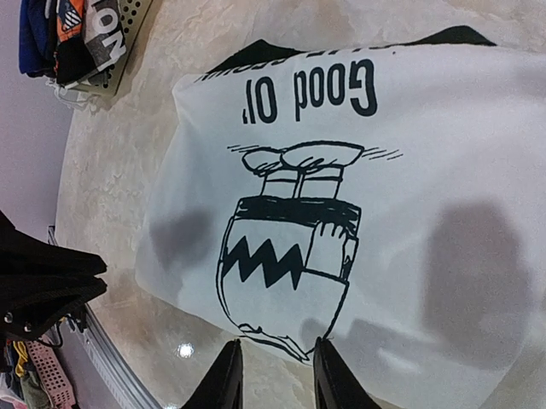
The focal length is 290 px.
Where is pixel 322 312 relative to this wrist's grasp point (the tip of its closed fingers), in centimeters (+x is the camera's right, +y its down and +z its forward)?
(2.3, 0.3, 4.8)

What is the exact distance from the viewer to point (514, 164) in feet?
0.307

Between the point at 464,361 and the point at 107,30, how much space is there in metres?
0.459

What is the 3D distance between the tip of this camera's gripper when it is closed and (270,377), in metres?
0.156

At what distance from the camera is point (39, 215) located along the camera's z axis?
57.5 cm

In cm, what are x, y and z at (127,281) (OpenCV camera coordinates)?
(-19.6, 10.5, 34.6)

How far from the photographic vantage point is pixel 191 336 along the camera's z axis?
271 mm

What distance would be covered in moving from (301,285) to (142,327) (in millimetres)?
279

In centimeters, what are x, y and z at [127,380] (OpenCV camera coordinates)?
(-23.6, 28.5, 36.7)

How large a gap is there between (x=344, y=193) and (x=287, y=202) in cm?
3.6

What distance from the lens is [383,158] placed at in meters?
0.137

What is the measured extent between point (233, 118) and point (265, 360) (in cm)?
19.3

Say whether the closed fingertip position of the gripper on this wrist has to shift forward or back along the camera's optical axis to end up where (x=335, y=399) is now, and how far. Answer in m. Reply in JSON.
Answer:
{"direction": "back", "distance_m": 0.034}

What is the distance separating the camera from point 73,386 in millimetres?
588

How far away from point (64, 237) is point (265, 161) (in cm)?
57.7

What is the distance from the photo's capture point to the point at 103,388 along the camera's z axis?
0.435 m

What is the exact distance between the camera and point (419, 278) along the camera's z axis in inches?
4.51

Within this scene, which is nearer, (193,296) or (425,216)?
(425,216)

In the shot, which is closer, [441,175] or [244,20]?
[441,175]

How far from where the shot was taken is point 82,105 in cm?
41.8

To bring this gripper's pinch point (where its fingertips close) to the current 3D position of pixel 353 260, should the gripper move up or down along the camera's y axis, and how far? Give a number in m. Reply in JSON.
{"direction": "up", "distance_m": 0.025}

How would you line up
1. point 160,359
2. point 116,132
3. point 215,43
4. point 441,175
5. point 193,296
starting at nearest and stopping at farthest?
point 441,175 < point 193,296 < point 215,43 < point 160,359 < point 116,132

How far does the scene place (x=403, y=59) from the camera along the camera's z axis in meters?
0.117

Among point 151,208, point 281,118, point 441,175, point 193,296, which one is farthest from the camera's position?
point 151,208

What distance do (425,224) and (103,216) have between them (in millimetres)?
424

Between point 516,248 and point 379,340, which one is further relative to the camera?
point 379,340

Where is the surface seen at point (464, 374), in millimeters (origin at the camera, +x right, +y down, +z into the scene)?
(84, 75, 94)
